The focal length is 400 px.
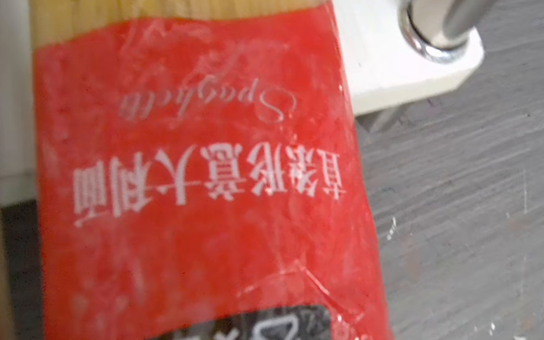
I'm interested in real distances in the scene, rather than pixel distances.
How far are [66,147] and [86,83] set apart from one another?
14 mm

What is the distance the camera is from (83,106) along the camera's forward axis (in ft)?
0.31

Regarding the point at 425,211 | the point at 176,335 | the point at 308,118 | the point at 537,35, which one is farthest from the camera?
the point at 537,35

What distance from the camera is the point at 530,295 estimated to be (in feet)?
0.64

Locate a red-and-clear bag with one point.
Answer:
[209, 228]

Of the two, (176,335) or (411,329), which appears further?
(411,329)

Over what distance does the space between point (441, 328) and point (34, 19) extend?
0.19 metres

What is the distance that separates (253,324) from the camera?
0.235 ft

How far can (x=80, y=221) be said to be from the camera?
0.277 ft

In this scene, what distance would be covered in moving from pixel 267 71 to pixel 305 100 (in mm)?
11

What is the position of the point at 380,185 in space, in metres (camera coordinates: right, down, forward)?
(0.059, 0.008, 0.204)

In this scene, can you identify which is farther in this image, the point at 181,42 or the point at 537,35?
the point at 537,35

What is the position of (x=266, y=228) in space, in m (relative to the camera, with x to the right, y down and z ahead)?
(0.000, 0.011, 0.081)

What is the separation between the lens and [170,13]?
0.349 ft

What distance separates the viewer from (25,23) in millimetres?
136

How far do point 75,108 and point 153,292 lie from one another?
4.3cm

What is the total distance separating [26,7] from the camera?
0.14m

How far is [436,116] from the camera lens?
226mm
